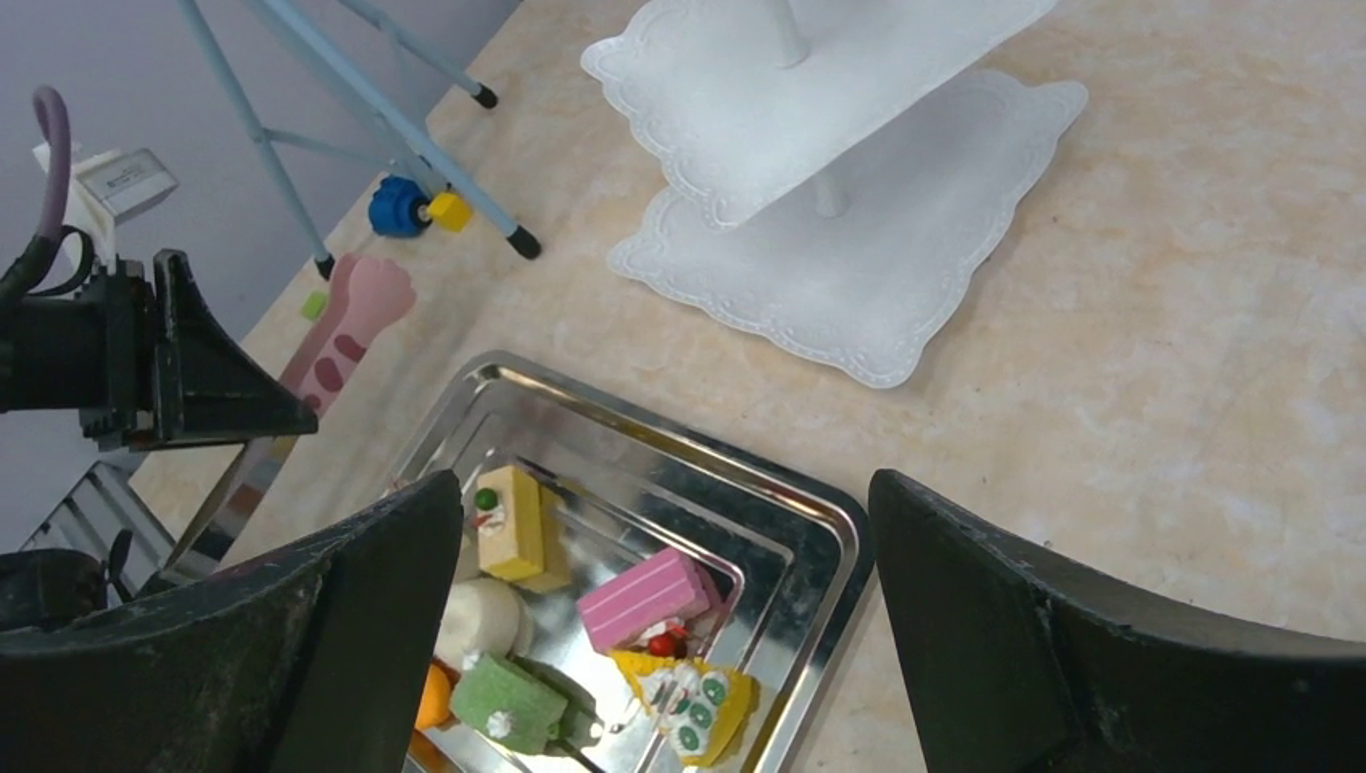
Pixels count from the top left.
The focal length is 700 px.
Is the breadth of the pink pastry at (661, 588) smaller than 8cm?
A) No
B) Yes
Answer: B) Yes
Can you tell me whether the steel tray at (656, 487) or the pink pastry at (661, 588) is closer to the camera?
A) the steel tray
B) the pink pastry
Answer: B) the pink pastry
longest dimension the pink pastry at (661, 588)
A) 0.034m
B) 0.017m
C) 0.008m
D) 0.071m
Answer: D) 0.071m
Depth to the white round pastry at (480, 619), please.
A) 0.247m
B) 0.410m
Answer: B) 0.410m
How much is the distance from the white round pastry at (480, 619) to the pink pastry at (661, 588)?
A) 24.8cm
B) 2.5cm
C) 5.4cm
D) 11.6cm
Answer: D) 11.6cm
